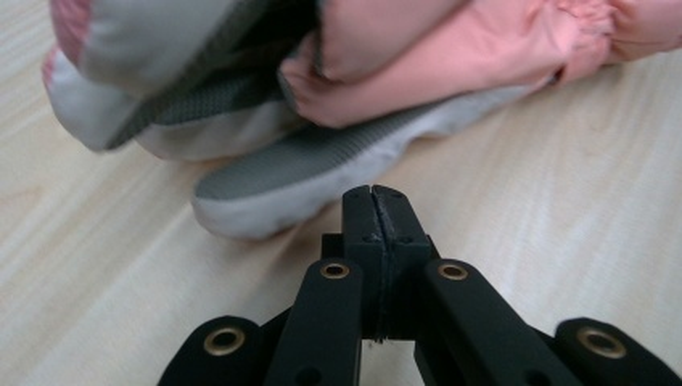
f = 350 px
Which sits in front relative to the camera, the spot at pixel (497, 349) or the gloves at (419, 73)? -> The spot at pixel (497, 349)
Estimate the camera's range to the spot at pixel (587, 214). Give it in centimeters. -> 13.3 cm
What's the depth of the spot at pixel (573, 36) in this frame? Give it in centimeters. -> 12.6 cm
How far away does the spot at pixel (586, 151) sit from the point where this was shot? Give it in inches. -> 5.7 in
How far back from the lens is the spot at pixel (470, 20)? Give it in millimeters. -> 107 mm
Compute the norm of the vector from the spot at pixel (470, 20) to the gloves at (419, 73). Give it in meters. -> 0.025 m
